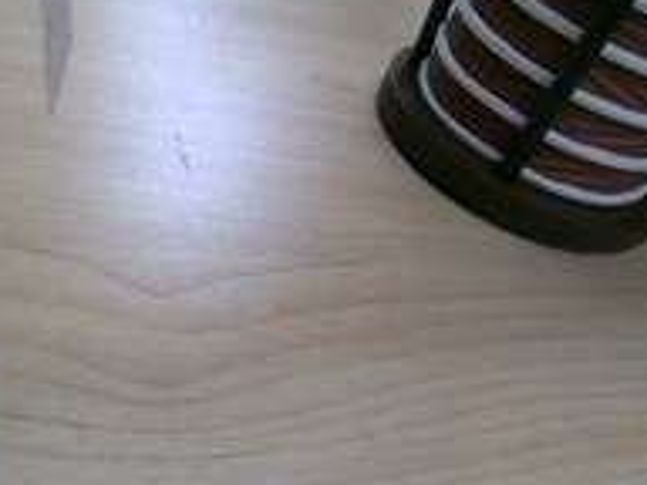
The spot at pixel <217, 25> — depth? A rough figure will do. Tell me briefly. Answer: About 273 mm from the camera.
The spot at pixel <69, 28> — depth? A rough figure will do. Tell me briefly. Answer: About 235 mm from the camera.
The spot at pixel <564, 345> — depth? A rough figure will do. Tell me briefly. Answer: About 203 mm from the camera.
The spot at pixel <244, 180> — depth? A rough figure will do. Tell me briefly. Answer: About 208 mm from the camera.
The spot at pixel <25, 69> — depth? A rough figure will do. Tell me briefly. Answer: About 210 mm from the camera.
